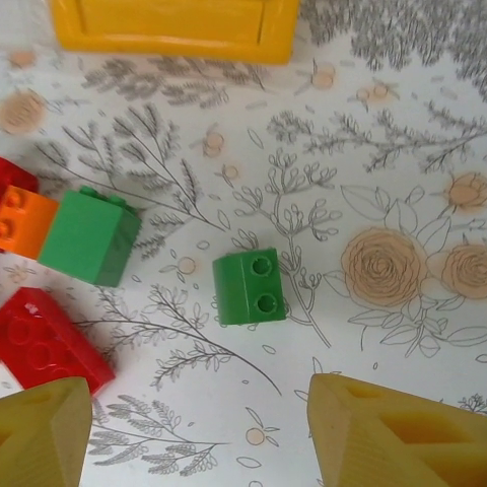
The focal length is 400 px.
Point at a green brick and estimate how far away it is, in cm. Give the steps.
Position in the image: (250, 286)
Opposite edges: (244, 252), (253, 323)
Apparent size = sqrt((253 - 244)^2 + (323 - 252)^2) = 72 px
Actual size: about 3.1 cm
Distance from the camera = focal length * actual size / apparent size = 400 * 3.1 / 72 = 17.2 cm
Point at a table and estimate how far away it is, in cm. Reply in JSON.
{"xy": [395, 142], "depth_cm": 20.1}
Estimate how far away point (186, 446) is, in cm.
19.4
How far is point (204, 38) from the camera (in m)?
0.188
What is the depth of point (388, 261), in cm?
19.3
